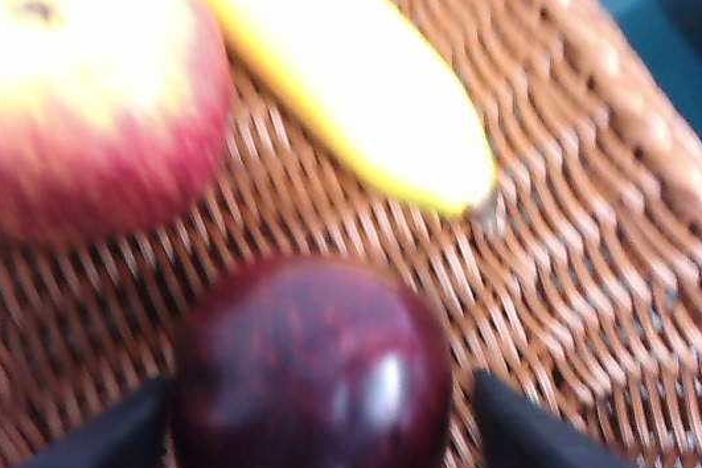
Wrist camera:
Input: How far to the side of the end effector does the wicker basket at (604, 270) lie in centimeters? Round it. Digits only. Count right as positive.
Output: 7
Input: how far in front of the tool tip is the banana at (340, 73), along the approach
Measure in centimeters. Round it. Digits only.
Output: 5
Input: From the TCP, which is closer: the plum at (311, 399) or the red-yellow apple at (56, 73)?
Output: plum
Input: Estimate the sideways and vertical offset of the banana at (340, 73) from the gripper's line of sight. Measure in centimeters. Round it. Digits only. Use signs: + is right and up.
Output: 0, 6
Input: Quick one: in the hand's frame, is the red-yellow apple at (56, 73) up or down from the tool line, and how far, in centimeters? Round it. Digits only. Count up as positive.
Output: 6
